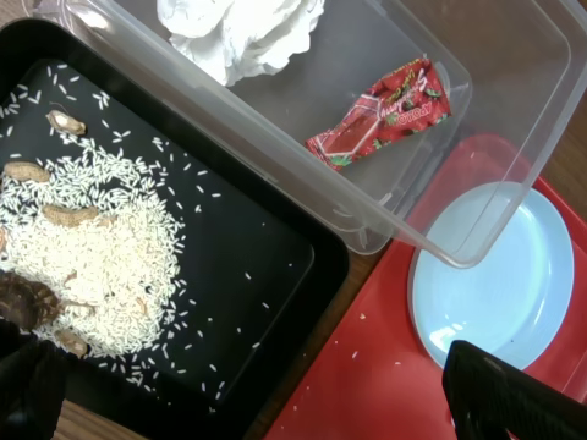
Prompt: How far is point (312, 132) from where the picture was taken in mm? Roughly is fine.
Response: 321 millimeters

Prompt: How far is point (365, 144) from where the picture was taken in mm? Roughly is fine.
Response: 314 millimeters

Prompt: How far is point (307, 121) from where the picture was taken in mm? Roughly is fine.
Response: 319 millimeters

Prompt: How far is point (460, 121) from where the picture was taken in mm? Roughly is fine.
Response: 358 millimeters

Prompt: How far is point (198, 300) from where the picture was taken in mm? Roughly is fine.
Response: 297 millimeters

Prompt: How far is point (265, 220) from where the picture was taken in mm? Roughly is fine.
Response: 312 millimeters

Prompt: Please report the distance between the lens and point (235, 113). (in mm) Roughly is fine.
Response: 214 millimeters

